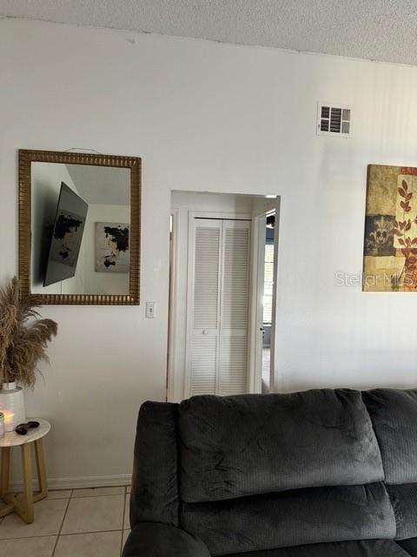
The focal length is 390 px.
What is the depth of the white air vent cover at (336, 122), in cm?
270.5
